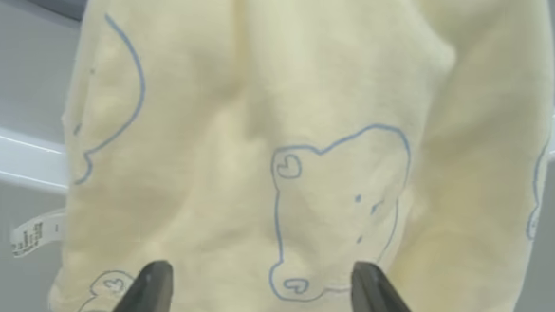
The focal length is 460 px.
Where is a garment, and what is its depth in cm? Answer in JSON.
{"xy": [310, 99], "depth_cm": 14.0}
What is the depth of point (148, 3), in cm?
12.9
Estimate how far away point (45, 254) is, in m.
0.247
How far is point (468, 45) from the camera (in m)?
0.150
